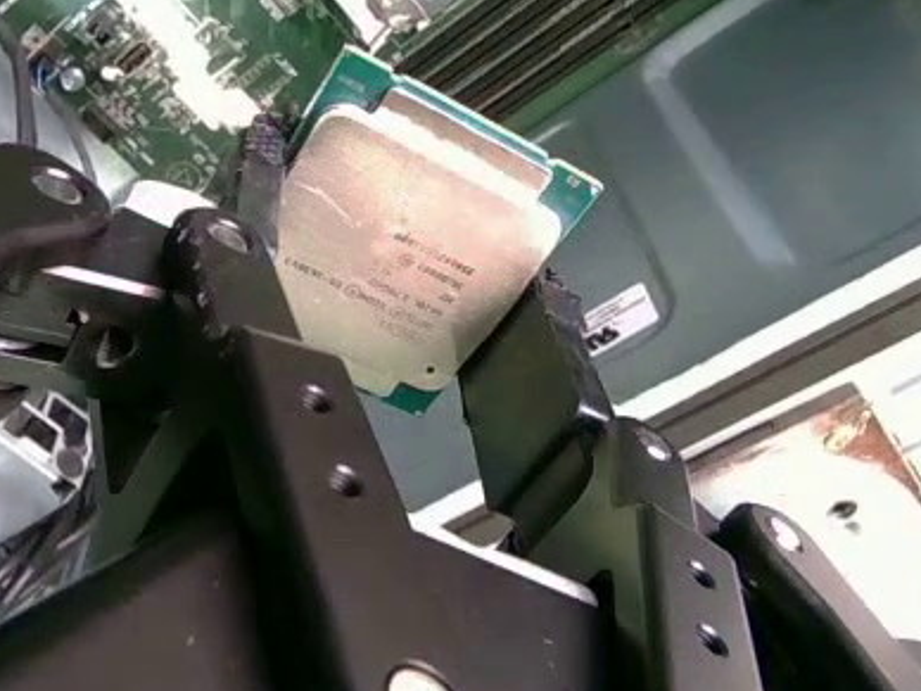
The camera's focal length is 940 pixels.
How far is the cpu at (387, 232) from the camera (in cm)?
15.1
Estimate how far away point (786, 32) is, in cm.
27.0
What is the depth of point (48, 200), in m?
0.103
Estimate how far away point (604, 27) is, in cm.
29.8
